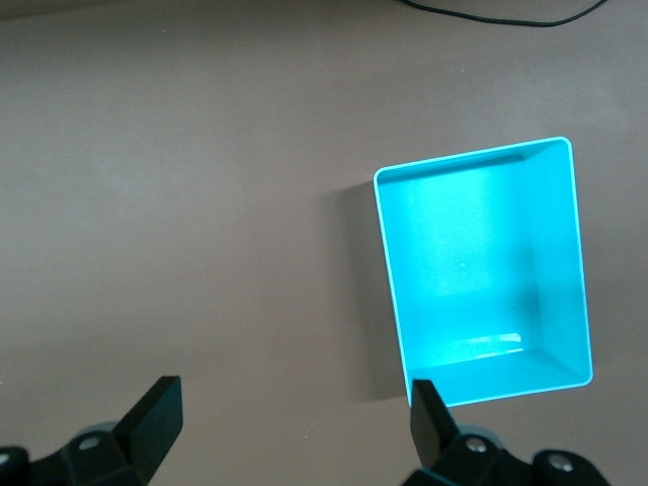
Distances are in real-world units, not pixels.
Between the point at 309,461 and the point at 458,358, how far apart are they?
28.9cm

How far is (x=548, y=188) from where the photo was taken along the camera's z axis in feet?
1.715

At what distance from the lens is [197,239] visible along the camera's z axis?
583 mm

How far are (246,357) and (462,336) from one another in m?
0.333

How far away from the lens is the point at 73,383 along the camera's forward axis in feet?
2.025

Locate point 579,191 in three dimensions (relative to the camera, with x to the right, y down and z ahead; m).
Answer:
(0.367, -0.076, 0.563)

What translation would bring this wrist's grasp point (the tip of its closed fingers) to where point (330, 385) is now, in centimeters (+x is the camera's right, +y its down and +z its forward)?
(1.7, 15.9, 44.5)

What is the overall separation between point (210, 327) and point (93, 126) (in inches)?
13.45

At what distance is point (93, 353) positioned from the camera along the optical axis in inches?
24.02

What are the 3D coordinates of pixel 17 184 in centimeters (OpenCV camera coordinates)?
(-46.0, -8.9, 57.8)

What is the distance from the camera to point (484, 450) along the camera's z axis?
0.332ft

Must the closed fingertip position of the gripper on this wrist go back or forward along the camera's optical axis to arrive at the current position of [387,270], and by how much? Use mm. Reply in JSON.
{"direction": "forward", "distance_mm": 420}

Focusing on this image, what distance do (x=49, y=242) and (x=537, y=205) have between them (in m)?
0.722

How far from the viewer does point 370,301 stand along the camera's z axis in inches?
23.24

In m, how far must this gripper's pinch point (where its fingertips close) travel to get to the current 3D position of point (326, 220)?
0.423

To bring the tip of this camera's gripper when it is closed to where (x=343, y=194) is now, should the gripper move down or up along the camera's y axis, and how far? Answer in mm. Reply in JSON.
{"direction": "up", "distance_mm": 132}

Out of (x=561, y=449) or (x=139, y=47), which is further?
(x=561, y=449)

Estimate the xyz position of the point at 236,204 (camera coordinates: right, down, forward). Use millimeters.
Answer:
(-132, -59, 575)

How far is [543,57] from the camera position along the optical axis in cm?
54.0

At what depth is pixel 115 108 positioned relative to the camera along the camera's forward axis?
560mm

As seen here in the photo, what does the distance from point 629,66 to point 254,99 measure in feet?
1.719

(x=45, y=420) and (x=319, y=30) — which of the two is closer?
(x=319, y=30)

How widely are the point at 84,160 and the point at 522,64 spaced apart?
643mm

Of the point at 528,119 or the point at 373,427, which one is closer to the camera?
the point at 528,119

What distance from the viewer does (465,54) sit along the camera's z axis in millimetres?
542
